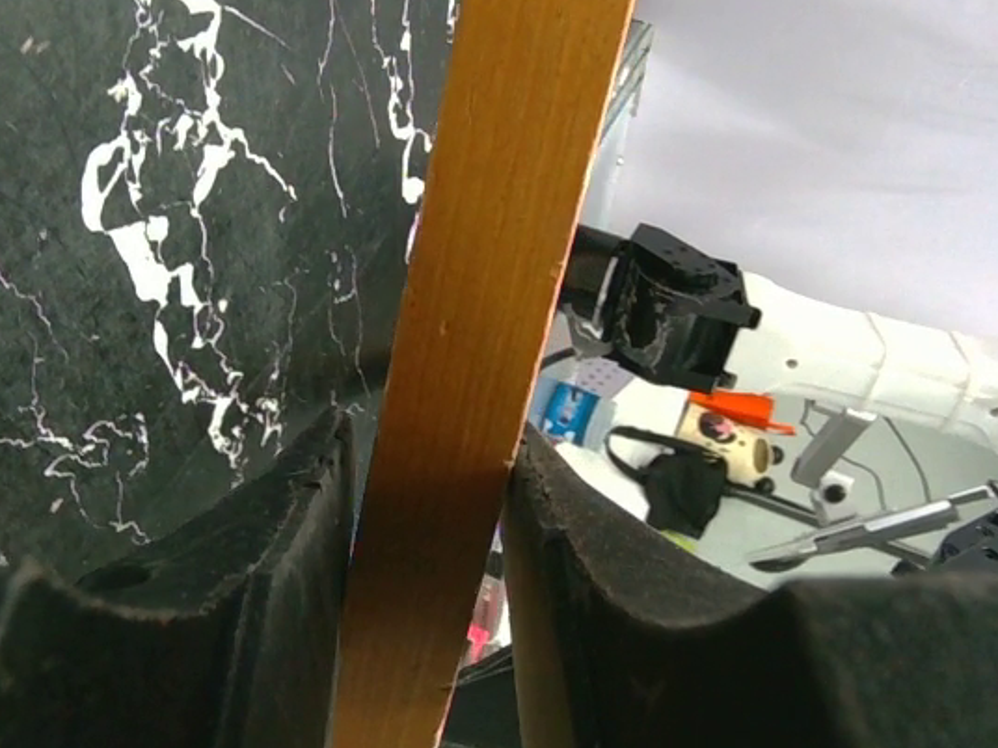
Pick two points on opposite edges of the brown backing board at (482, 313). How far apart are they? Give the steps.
Physical size ≈ 2.0 cm
Edge pixels: (405, 295), (546, 328)
Apparent size = √((546 - 405)² + (328 - 295)²) = 145 px
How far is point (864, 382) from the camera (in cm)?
48.4
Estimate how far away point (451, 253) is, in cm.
10.8
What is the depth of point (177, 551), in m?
0.081
